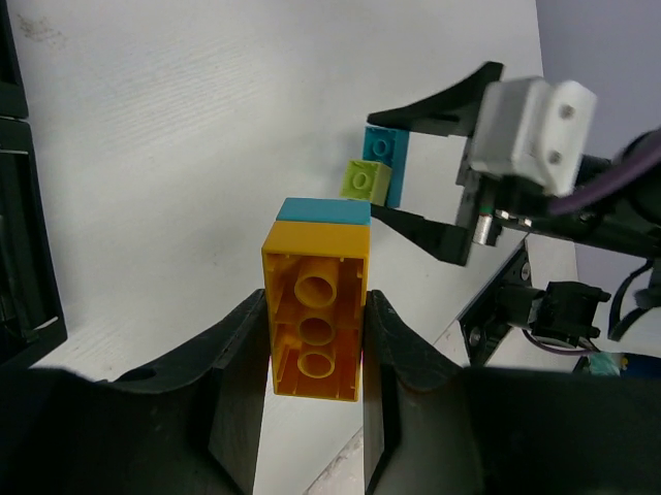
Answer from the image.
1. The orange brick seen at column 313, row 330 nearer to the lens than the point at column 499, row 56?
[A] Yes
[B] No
[A] Yes
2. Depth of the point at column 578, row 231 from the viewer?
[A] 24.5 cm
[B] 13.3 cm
[A] 24.5 cm
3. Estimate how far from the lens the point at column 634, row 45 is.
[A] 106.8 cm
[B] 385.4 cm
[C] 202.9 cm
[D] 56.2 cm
[D] 56.2 cm
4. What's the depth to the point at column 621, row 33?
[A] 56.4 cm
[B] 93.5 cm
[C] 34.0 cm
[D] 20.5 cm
[A] 56.4 cm
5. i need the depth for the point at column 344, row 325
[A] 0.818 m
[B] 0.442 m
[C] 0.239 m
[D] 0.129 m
[D] 0.129 m
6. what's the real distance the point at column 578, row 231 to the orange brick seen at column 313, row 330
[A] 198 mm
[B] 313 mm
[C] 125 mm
[A] 198 mm
